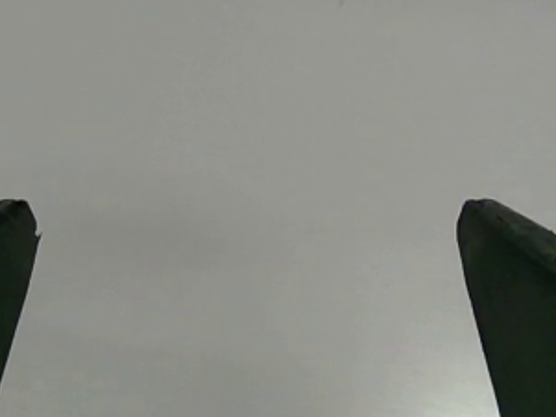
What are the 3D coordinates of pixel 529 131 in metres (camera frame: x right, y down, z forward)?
(0.107, -0.033, 0.305)

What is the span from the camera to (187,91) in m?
0.316

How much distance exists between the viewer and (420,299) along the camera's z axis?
10.43 inches

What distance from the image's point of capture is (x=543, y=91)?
0.317 metres

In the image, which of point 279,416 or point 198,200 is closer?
point 279,416

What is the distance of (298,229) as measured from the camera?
280mm

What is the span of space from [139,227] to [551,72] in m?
0.195

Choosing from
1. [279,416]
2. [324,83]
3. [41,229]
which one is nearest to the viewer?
[279,416]

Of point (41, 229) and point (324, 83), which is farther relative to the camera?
point (324, 83)

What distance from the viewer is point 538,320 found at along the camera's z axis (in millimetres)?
112

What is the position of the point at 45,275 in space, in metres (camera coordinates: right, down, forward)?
(-0.085, 0.024, 0.267)

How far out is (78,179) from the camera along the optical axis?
29.0 cm

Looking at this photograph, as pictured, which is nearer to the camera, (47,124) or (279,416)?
(279,416)

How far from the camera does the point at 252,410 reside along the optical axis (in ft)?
0.797

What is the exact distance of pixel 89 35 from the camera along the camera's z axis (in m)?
0.332

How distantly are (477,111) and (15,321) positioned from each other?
0.744ft

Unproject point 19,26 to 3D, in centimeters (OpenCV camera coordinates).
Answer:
(-12.3, -8.6, 33.5)

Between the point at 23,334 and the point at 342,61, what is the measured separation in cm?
17.7

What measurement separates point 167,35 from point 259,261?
126mm

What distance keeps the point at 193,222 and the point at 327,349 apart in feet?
0.233

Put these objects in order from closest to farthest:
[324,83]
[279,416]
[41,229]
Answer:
[279,416], [41,229], [324,83]

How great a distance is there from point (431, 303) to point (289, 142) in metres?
0.088

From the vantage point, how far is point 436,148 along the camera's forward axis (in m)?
0.301
